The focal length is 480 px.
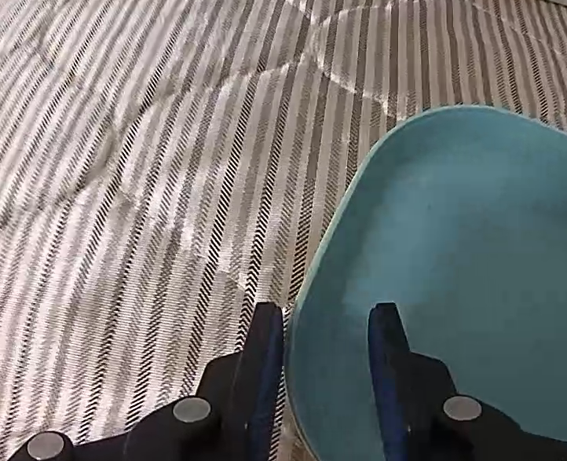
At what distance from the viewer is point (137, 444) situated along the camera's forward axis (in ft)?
0.241

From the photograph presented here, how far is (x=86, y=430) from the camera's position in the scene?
5.77 inches

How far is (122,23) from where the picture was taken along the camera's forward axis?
0.757ft

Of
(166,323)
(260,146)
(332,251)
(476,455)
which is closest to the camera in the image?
(476,455)

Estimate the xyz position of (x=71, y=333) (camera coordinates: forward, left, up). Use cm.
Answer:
(16.2, 7.8, -3.8)

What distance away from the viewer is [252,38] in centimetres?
22.6

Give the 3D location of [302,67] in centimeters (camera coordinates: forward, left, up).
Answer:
(21.8, -0.8, 7.6)

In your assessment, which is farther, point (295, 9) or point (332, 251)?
point (295, 9)

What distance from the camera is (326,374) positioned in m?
0.136

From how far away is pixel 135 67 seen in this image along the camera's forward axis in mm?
217

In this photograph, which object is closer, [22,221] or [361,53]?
[22,221]

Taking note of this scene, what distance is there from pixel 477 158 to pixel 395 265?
52 mm

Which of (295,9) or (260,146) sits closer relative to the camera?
(260,146)

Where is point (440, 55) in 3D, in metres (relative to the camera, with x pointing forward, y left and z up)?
(0.225, -0.079, 0.089)

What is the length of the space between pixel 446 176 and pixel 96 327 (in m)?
0.138

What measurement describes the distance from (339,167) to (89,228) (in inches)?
4.09

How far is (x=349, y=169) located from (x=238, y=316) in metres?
0.075

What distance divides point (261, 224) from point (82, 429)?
101 millimetres

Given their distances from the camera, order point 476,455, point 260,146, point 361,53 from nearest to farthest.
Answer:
point 476,455, point 260,146, point 361,53

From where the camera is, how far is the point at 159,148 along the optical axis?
198 mm

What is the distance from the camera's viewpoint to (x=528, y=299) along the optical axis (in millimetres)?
158

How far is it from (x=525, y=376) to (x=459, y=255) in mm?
50

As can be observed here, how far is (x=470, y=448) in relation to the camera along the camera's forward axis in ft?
0.229
